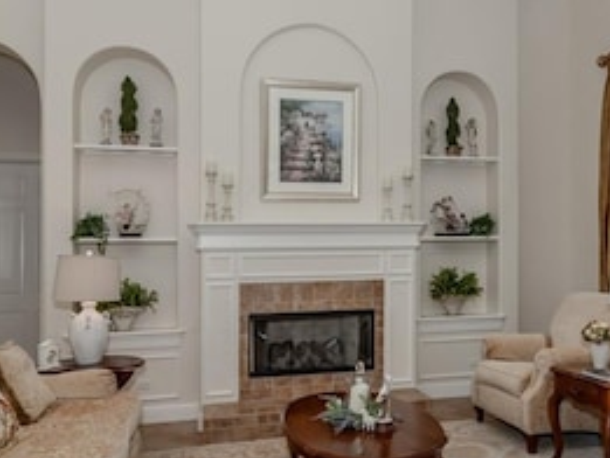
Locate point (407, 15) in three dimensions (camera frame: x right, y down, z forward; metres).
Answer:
(0.84, -1.69, 5.09)

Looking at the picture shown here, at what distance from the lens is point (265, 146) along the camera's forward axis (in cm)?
477

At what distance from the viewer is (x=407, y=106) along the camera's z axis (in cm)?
501

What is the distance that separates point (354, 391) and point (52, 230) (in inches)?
114

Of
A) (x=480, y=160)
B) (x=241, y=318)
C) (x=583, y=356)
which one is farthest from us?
(x=480, y=160)

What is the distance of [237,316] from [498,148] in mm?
2775

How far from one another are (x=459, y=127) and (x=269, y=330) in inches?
101

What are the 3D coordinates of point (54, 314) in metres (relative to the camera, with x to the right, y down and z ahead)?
(-1.88, 0.67, 4.53)

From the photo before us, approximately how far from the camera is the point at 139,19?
4792mm

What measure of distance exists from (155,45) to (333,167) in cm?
163

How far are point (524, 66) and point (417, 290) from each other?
241 centimetres

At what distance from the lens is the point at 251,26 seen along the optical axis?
4796 mm

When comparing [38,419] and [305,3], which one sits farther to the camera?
[305,3]

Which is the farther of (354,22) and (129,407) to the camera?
(354,22)

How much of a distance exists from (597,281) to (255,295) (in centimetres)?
299

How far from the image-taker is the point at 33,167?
620 centimetres

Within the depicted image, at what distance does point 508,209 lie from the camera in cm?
538

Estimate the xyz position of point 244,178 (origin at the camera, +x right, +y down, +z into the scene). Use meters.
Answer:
(-0.46, -0.35, 4.70)

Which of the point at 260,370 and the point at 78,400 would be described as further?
the point at 260,370

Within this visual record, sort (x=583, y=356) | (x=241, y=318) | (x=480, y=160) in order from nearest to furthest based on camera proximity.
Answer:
(x=583, y=356) < (x=241, y=318) < (x=480, y=160)

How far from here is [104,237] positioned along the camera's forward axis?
14.9ft

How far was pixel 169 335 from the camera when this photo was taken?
4.66 meters

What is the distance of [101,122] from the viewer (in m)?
4.90
